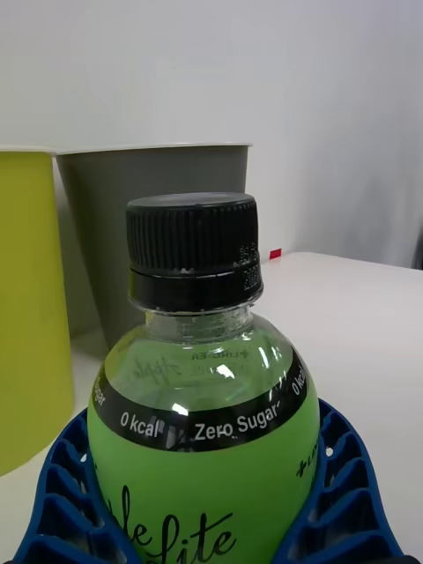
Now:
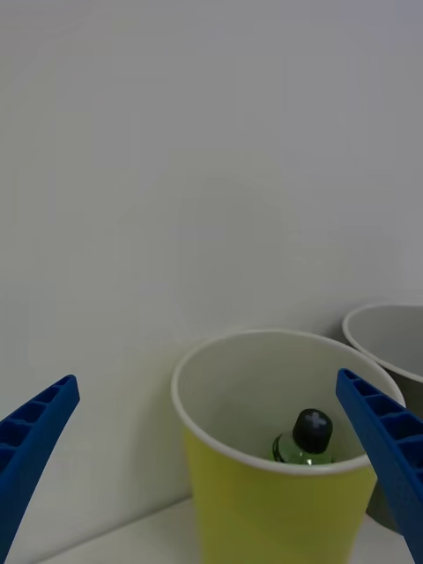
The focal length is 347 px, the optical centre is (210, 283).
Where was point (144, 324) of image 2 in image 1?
out of view
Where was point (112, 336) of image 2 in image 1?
out of view
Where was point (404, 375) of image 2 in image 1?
[87, 150]
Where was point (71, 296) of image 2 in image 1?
out of view
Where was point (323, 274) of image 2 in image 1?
[35, 99]
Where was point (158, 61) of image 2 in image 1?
out of view
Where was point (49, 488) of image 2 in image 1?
out of view
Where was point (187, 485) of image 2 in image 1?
out of view
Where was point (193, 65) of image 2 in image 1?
out of view
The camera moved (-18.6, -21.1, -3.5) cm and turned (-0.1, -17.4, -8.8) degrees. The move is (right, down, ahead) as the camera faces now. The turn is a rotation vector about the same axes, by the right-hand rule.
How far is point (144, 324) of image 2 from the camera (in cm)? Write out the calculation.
Match in image 1: out of view, so can't triangulate
Depth by eye ≈ 35.9 cm
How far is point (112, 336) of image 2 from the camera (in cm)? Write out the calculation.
Match in image 1: out of view, so can't triangulate
Depth by eye ≈ 34.7 cm
